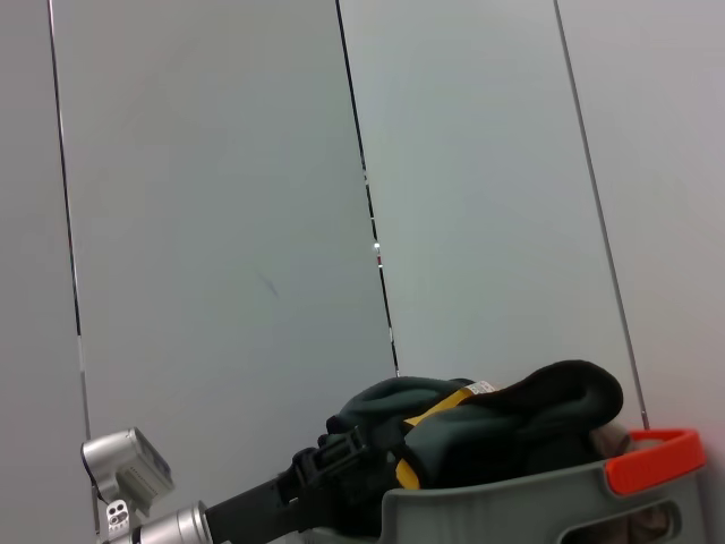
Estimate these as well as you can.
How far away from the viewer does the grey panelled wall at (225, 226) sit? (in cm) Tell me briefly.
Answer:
Somewhere near 93.8 cm.
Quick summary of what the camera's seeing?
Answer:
A gripper reaches into dark green and yellow fabric piled in a grey basket, with a pale panelled wall behind.
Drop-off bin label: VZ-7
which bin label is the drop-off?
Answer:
The drop-off bin label is VZ-7.
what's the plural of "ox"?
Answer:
The plural of "ox" is "oxen".
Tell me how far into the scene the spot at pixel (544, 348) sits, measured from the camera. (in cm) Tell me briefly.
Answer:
I'd estimate 71.7 cm.
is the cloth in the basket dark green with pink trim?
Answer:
No, the trim is yellow.
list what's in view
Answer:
Gripper, dark fabric, basket, panelled wall
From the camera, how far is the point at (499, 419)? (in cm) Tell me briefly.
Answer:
52.1 cm.
